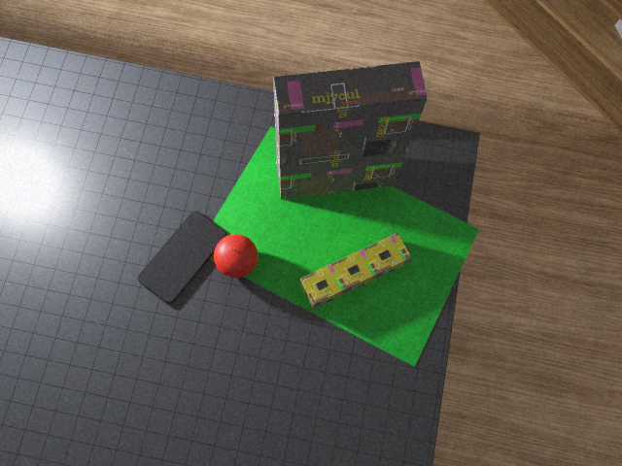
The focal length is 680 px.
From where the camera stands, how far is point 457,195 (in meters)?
1.18

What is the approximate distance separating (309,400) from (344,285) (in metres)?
0.19

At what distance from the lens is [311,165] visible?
1.04 metres

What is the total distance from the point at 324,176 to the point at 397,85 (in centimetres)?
24.3

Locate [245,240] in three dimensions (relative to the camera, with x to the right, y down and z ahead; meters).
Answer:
(-0.104, 0.012, 1.077)

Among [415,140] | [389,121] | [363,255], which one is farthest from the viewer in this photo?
[415,140]

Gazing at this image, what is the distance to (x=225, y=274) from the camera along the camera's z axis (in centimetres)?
107.9

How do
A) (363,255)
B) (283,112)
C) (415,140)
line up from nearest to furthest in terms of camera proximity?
(283,112), (363,255), (415,140)

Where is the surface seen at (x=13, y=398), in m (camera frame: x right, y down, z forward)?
(-0.459, 0.255, 1.047)

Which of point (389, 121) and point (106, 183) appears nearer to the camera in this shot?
point (389, 121)

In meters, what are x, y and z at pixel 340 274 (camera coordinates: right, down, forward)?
(0.047, 0.066, 1.087)

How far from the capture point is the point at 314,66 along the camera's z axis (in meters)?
2.03

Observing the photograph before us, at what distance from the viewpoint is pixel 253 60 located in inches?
79.81

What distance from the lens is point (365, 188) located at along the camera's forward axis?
1170mm

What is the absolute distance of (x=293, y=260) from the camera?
1.13m

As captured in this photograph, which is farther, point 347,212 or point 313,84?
point 347,212

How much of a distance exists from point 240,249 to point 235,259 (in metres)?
0.02

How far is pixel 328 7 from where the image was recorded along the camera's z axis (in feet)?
6.87

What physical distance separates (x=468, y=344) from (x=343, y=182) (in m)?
0.84

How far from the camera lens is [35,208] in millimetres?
1144

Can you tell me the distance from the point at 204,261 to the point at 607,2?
4.209ft

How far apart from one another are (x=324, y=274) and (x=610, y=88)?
136.9cm
